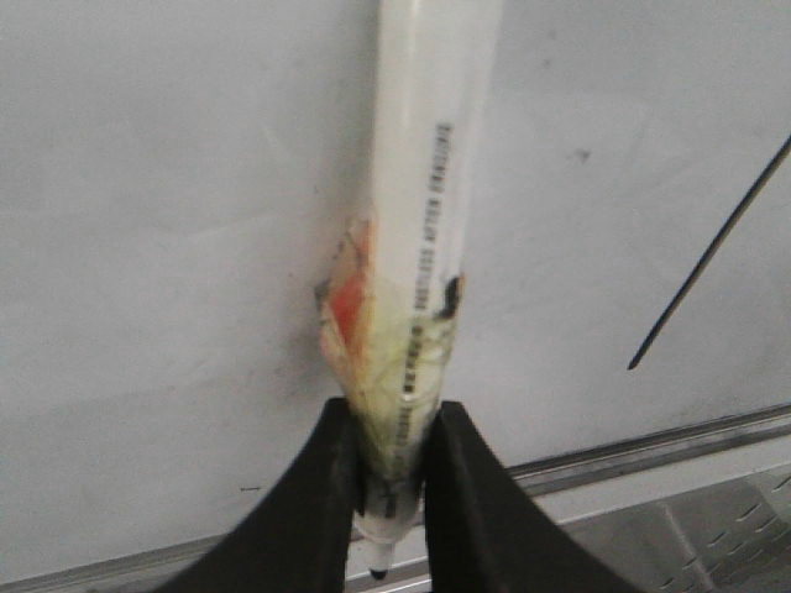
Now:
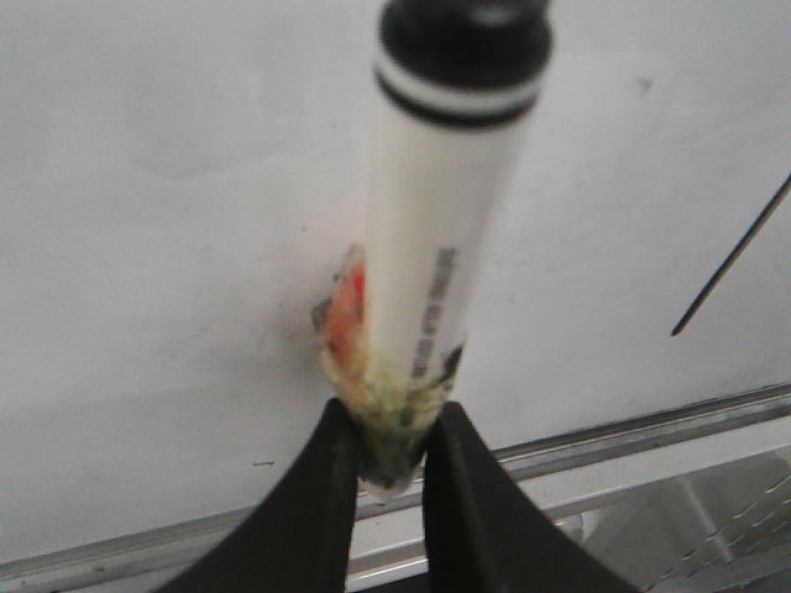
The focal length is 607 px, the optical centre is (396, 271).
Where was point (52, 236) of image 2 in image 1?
[71, 283]
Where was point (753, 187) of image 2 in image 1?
[689, 238]
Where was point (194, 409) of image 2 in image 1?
[188, 436]
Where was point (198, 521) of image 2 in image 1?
[188, 545]
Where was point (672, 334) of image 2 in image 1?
[629, 367]
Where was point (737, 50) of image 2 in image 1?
[662, 126]
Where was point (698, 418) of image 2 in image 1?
[662, 446]
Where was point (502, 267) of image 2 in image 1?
[468, 308]
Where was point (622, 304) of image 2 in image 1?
[580, 340]
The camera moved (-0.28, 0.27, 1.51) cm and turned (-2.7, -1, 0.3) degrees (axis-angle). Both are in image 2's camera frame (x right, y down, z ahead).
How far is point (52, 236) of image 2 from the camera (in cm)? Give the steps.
In image 1: (71, 283)
Lens distortion: small
Corrected for the turn = (71, 283) rotated by (2.7, 1, -0.3) degrees = (84, 256)
Disparity in x = 84 - 52 = 32 px
Pixels from centre = 84 - 396 = -312 px
Depth = (focal length * move right - pixels from centre * move ahead) / disparity = (607 * (-0.28) - (-312) * 1.51) / 32 = (-169.96 - (-471.12)) / 32 = 301.16 / 32 = 9.4 cm
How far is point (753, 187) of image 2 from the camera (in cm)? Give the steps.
In image 1: (689, 238)
Lens distortion: small
Corrected for the turn = (689, 238) rotated by (2.7, 1, -0.3) degrees = (703, 207)
Disparity in x = 703 - 753 = -50 px
Pixels from centre = 703 - 396 = 307 px
Depth = (focal length * move right - pixels from centre * move ahead) / disparity = (607 * (-0.28) - 307 * 1.51) / (-50) = (-169.96 - 463.57) / (-50) = -633.53 / (-50) = 12.7 cm
